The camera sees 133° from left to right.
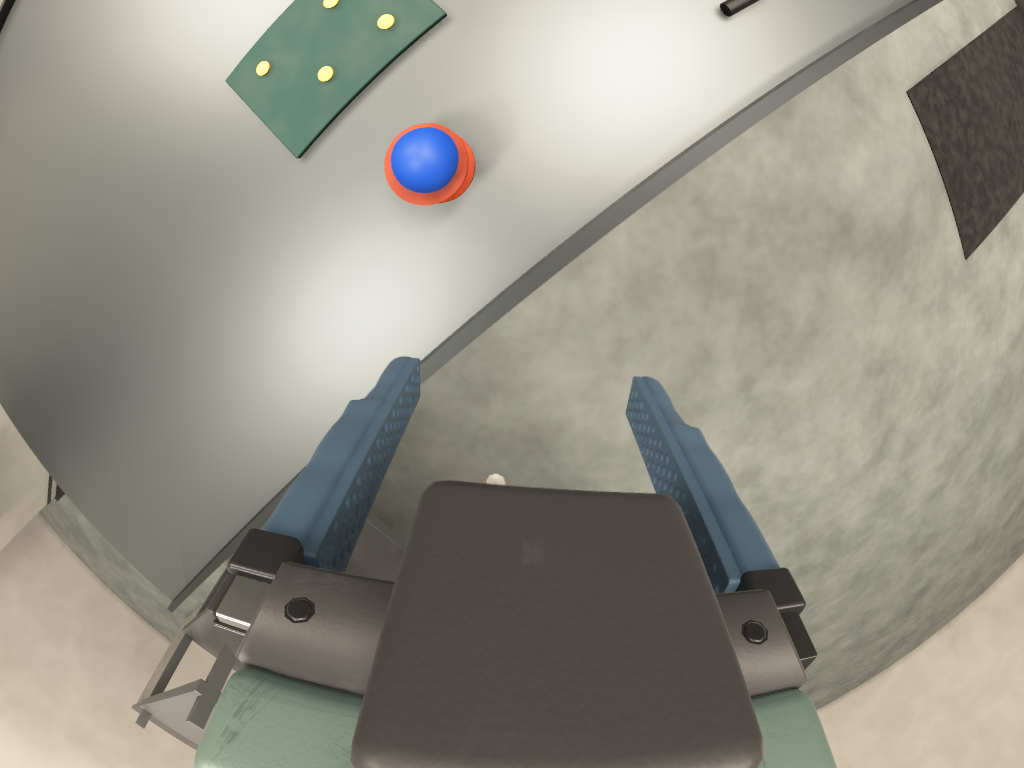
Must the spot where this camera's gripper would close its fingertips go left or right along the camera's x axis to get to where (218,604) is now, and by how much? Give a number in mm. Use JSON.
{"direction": "left", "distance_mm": 56}

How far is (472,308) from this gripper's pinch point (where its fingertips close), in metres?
0.27

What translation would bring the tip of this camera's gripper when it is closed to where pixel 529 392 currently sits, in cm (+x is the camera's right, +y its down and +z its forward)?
(5.1, 2.7, 126.1)

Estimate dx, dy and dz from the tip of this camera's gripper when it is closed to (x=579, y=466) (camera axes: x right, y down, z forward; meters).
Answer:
(0.235, 0.293, 1.377)

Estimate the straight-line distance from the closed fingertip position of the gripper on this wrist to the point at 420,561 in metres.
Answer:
0.13

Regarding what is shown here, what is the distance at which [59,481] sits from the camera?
609mm

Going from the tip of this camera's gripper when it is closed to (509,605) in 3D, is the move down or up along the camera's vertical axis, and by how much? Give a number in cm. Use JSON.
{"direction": "down", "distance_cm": 1.8}

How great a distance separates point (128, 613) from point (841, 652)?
5.84 m

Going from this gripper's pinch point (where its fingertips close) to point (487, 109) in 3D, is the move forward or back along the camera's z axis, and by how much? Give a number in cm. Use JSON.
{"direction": "forward", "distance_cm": 17.7}

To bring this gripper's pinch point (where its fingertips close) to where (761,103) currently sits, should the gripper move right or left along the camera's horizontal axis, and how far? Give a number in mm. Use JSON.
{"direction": "right", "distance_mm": 223}

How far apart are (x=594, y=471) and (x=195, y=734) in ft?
5.18

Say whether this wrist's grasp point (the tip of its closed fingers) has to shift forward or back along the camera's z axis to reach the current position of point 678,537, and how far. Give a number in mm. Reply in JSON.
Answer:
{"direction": "back", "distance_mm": 125}

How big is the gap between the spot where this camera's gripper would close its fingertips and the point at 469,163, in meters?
0.28

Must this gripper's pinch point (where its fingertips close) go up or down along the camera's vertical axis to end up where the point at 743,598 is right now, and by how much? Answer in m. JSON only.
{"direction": "down", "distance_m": 0.034}

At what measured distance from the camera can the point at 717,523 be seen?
0.09 m

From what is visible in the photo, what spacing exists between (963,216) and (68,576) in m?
6.12

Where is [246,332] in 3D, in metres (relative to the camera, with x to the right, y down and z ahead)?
(-0.307, -0.059, 0.445)

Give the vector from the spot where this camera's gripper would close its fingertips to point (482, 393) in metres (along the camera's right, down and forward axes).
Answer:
(-0.101, 0.030, 1.270)

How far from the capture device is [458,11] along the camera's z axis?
0.30 metres

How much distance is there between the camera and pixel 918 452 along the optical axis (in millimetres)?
1485
